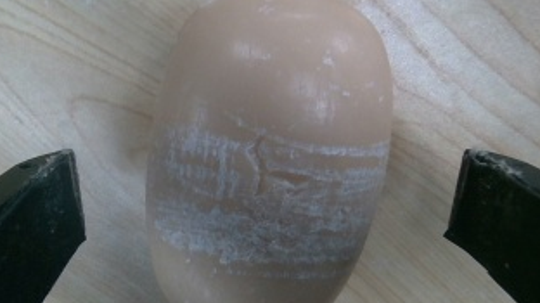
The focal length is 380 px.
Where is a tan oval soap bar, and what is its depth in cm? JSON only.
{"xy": [269, 154], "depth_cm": 7.3}
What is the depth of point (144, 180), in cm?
11.2
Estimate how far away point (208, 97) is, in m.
0.072
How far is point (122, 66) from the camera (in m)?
0.102
